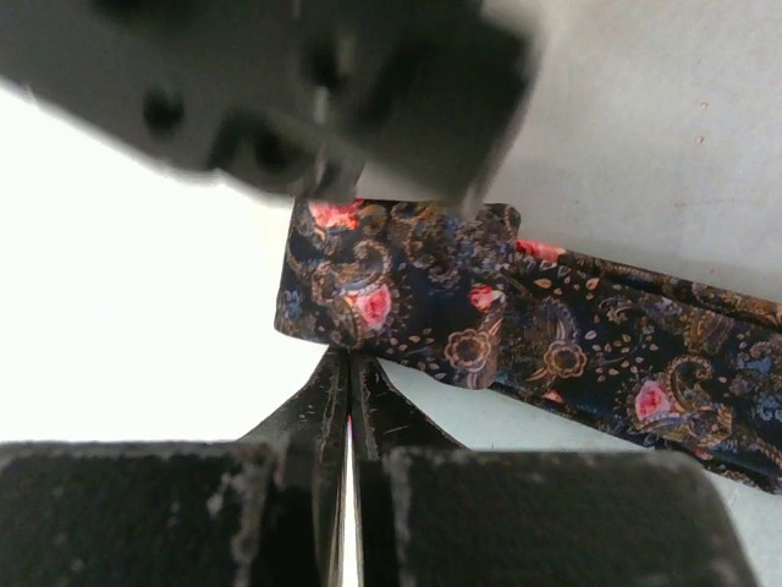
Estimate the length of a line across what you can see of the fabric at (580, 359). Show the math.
Physical size ~ 4.0 cm
Opposite edges: (563, 414), (613, 263)
Size in the image = sqrt((613 - 563)**2 + (414 - 263)**2) = 159 px
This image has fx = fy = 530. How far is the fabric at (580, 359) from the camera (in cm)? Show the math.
Distance from the camera = focal length * physical size / size in the image = 530 * 4.0 / 159 = 13.3 cm
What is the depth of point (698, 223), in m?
0.130
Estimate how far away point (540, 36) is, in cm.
13.6
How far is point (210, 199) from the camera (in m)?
0.160
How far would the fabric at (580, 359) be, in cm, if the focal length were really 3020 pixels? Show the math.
Distance from the camera = focal length * physical size / size in the image = 3020 * 4.0 / 159 = 76.0 cm
